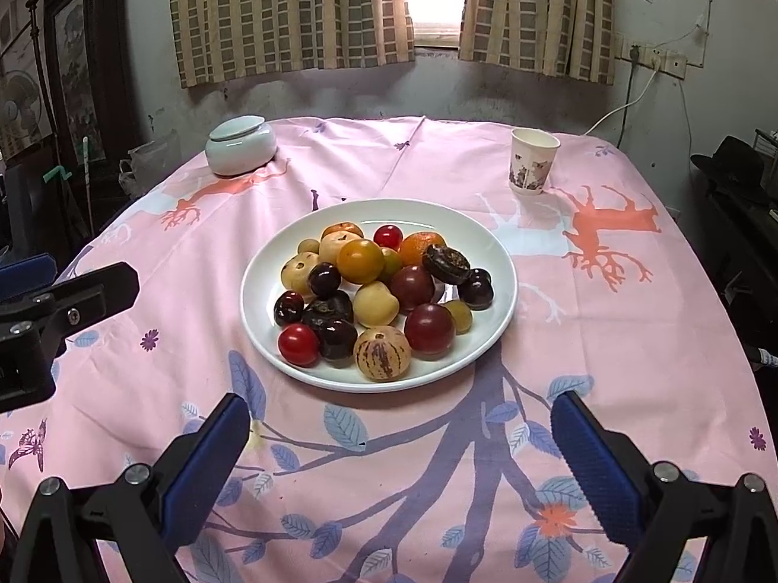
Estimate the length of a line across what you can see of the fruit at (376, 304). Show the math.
Actual size: about 3.6 cm
Opposite edges: (354, 309), (396, 300)
Size in the image = sqrt((396 - 354)^2 + (309 - 300)^2) = 43 px
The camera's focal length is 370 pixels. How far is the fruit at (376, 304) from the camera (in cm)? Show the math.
Depth = focal length * actual size / size in the image = 370 * 3.6 / 43 = 31.0 cm
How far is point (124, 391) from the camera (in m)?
0.27
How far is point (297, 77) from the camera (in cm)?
111.0
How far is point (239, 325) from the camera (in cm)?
32.4
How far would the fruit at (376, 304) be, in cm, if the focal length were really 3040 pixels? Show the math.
Depth = focal length * actual size / size in the image = 3040 * 3.6 / 43 = 254.5 cm
